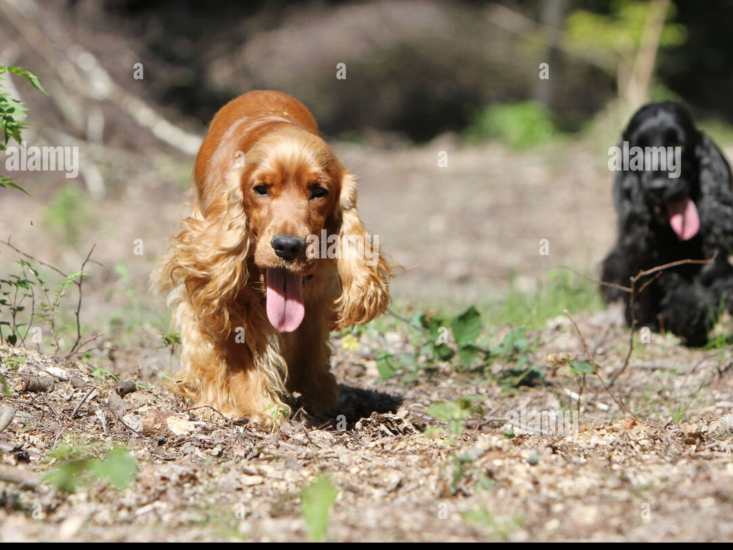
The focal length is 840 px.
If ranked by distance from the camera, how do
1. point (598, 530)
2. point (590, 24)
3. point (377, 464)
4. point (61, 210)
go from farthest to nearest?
point (590, 24) > point (61, 210) > point (377, 464) > point (598, 530)

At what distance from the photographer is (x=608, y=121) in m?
14.2

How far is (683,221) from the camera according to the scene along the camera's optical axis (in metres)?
5.04

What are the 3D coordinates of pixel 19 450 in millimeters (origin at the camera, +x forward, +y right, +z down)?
(2854, -1189, 601)

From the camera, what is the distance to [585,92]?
17407 millimetres

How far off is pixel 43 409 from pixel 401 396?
177 centimetres

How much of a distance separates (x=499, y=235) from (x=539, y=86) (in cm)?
789

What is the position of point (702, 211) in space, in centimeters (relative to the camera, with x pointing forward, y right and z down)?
(508, 200, -38)

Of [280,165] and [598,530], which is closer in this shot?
[598,530]

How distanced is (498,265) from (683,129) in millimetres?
3028

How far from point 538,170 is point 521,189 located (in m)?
1.16

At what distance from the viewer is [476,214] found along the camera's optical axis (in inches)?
382

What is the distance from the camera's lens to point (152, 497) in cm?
263

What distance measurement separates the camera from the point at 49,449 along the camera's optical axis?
2958 millimetres

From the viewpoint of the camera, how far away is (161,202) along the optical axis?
9.48 m

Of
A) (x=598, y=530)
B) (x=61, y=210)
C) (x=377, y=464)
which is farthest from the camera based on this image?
(x=61, y=210)

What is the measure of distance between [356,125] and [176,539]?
12.8 m

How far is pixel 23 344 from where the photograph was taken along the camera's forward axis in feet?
12.6

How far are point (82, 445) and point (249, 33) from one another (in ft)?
52.2

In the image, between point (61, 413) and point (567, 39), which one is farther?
point (567, 39)

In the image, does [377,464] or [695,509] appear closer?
[695,509]

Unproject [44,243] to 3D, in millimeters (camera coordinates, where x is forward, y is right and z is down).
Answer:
(7727, -2980, -288)
